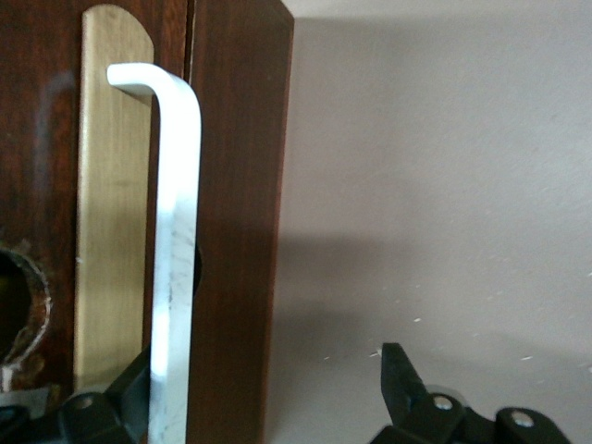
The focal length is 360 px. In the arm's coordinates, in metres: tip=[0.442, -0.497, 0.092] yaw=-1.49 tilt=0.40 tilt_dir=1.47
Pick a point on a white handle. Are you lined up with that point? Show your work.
White handle: at (142, 79)
Going straight down, the gripper lands at: (341, 307)
Offset right in the picture ≈ -0.020 m
Offset up in the picture ≈ 0.114 m
Picture right, in the arm's axes = (cos(yaw), sin(yaw)) = (cos(-1.49), sin(-1.49)) = (0.081, -0.997)
Picture up, in the arm's axes = (-sin(yaw), cos(yaw)) = (0.997, 0.081)
Move = offset right × picture right + offset up × picture up = -0.020 × (0.081, -0.997) + 0.114 × (0.997, 0.081) = (0.112, 0.029) m
Goal = tip + move = (0.442, -0.497) + (0.112, 0.029) = (0.554, -0.468) m
Length of the move = √(0.112² + 0.029²) = 0.116 m
Lined up (within 0.02 m)? 0.116 ≥ 0.02, so no
